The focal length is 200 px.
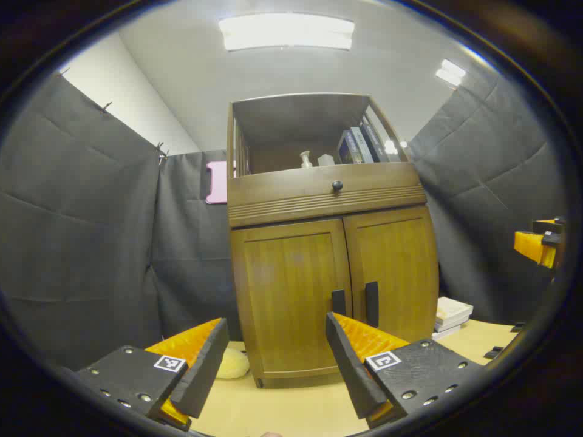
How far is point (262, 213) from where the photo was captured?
1.417 ft

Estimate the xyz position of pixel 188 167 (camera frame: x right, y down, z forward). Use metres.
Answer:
(-0.498, -0.287, 0.826)

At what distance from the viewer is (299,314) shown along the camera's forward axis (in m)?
0.39

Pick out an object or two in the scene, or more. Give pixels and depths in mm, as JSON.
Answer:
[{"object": "brown wooden shoe cabinet", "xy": [331, 286], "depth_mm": 397}, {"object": "round knob", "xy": [337, 185], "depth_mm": 446}]

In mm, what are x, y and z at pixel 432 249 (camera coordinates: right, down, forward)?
(353, 83, 387)

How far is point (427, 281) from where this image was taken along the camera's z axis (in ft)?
1.23

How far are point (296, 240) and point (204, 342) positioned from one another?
0.34m

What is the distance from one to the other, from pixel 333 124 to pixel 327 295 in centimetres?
66.4

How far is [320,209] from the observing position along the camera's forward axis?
1.425 feet

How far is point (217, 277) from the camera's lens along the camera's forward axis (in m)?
0.75

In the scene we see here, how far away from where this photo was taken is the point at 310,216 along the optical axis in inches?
17.02

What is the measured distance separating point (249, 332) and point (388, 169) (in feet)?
1.91

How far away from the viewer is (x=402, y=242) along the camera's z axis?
0.40 metres

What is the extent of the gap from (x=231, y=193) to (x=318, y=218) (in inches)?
8.40

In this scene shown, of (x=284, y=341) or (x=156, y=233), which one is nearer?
(x=284, y=341)

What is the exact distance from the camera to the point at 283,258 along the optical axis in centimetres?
41.3

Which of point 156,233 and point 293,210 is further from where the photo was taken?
point 156,233
